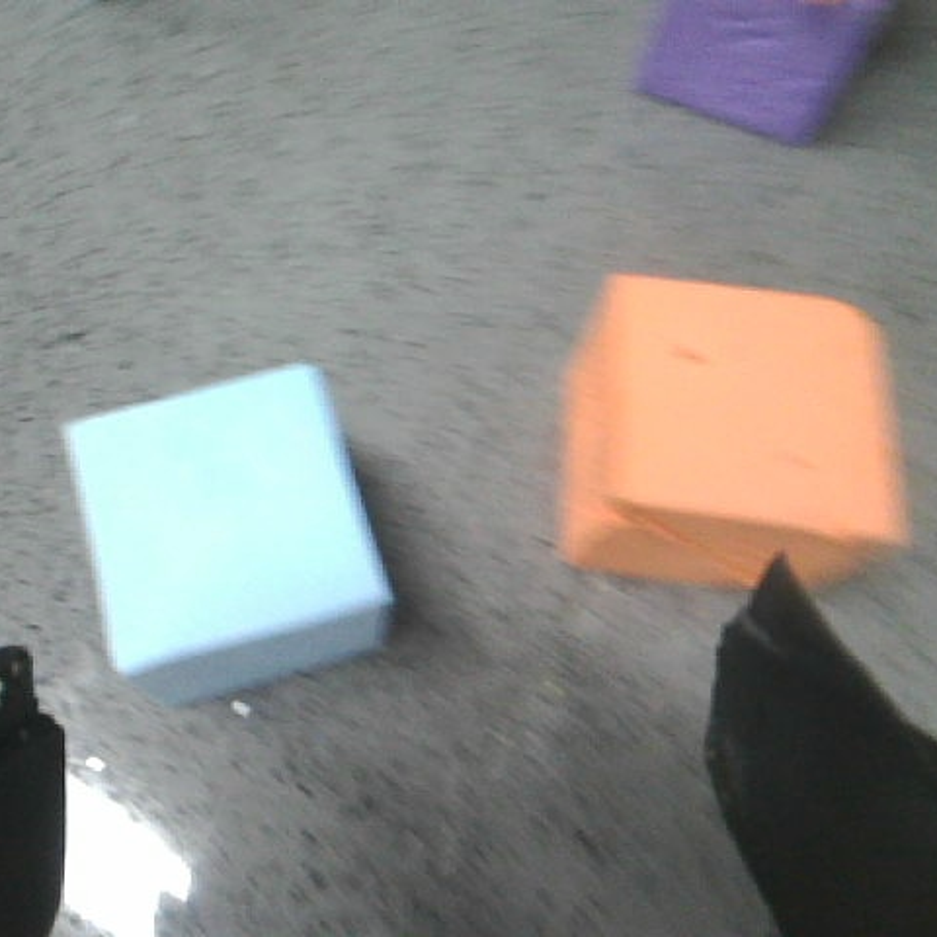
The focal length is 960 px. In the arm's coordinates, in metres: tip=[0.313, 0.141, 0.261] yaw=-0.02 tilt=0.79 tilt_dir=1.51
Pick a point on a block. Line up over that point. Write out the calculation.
Block: at (239, 570)
Spot straight below the gripper: (364, 807)
Offset right in the picture: about -0.027 m
Offset up in the picture: about 0.042 m
Picture right, in the arm's axes = (cos(yaw), sin(yaw)) = (cos(-0.02), sin(-0.02)) = (1.000, -0.020)
Picture up, in the arm's axes = (-sin(yaw), cos(yaw)) = (0.020, 1.000)
Move = offset right * picture right + offset up * picture up = -0.027 * (1.000, -0.020) + 0.042 * (0.020, 1.000) = (-0.026, 0.043) m
New position = tip + move = (0.313, 0.141) + (-0.026, 0.043) = (0.287, 0.184) m
Distance to move = sqrt((-0.026)^2 + 0.043^2) = 0.050 m
Lined up before the move (within 0.02 m)? 0.050 >= 0.02, so no
